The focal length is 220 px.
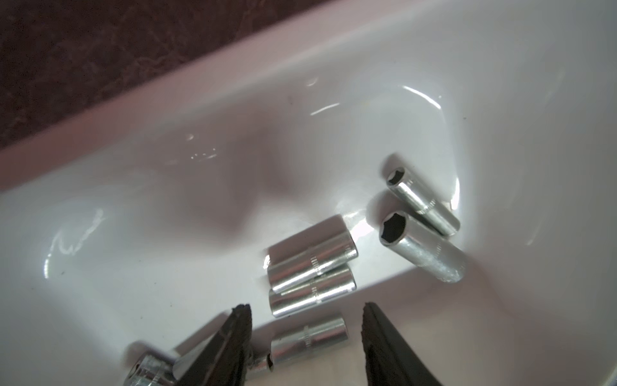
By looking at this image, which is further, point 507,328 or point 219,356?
point 507,328

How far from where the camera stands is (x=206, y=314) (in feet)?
0.431

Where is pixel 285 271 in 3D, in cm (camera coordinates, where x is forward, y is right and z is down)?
(11.6, -1.1, 4.0)

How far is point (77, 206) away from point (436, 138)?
17.3cm

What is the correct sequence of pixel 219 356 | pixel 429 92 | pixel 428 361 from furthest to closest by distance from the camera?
pixel 428 361 > pixel 429 92 > pixel 219 356

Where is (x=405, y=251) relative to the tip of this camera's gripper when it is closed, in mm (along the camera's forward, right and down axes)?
(14, 50, -22)

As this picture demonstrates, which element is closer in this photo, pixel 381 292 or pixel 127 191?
pixel 127 191

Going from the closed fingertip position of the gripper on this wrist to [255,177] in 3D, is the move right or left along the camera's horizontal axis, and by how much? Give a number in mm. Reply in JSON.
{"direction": "left", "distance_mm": 25}

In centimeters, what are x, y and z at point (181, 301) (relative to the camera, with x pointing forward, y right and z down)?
(12.6, -7.3, 6.0)

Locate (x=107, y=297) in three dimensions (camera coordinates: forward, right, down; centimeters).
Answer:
(12.0, -11.0, 5.5)

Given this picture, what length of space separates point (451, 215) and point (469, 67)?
0.065 meters

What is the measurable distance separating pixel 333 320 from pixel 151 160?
0.420 ft

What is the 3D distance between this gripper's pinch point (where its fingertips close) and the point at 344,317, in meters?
0.060

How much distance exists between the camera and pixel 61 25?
8.2cm

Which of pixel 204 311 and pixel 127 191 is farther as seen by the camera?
pixel 204 311

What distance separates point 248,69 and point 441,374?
172 mm

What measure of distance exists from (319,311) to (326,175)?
8.4cm

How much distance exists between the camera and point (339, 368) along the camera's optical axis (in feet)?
0.441

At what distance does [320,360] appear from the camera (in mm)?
141

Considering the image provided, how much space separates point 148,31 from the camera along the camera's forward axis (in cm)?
8.5

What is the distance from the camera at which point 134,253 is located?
0.371ft

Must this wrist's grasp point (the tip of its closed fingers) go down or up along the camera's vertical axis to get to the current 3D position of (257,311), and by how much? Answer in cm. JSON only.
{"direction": "down", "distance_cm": 1.9}

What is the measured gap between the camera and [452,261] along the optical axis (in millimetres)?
113

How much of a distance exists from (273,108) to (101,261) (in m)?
0.116

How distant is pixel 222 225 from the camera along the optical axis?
113 mm

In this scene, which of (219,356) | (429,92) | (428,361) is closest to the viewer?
(219,356)

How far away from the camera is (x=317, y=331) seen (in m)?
0.131
